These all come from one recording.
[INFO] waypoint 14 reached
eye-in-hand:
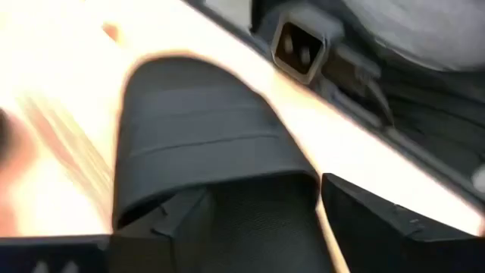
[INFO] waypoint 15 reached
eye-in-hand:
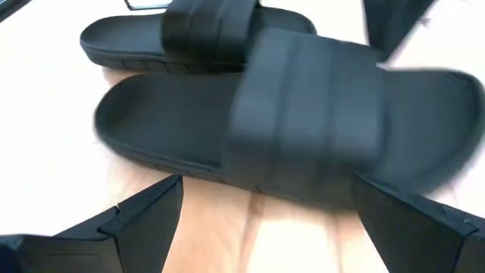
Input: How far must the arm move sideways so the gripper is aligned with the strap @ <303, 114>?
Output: 2.0cm right.
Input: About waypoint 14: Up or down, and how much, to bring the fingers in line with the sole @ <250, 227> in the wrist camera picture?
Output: 3.1cm down.
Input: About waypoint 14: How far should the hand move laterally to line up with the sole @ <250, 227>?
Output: 0.7cm left.
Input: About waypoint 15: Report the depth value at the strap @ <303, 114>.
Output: Approximately 12.4cm.
